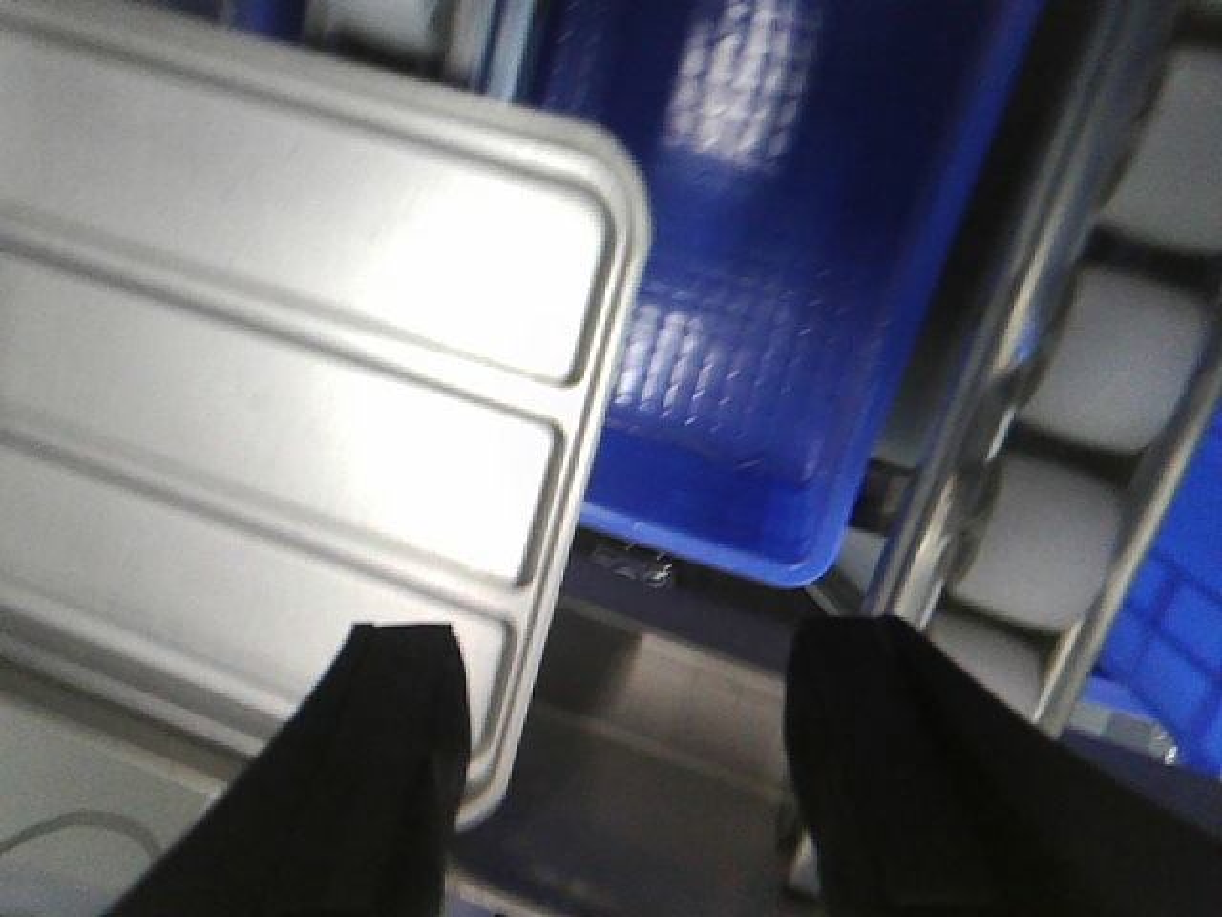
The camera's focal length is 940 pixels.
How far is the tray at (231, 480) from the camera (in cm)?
21.1
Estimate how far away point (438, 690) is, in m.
0.093
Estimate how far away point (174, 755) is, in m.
0.218
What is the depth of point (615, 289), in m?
0.182
